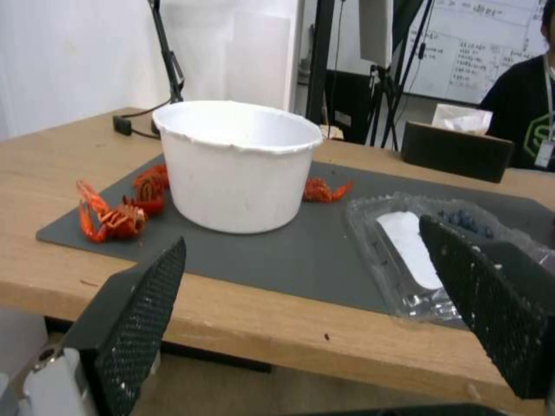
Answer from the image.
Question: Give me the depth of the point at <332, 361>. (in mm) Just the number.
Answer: 231

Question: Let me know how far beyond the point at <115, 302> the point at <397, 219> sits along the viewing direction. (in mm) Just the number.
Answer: 285

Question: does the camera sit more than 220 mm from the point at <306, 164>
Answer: yep

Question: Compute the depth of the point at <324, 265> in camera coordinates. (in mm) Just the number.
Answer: 320

